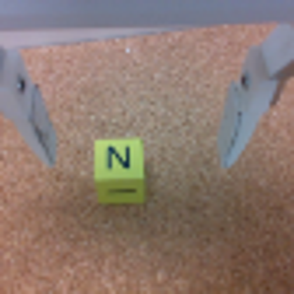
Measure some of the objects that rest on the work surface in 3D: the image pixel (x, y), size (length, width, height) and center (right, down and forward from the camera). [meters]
yellow letter cube: [117, 162], [0.064, 0.034, 0.037], [-0.020, 0.008, 0.277] m

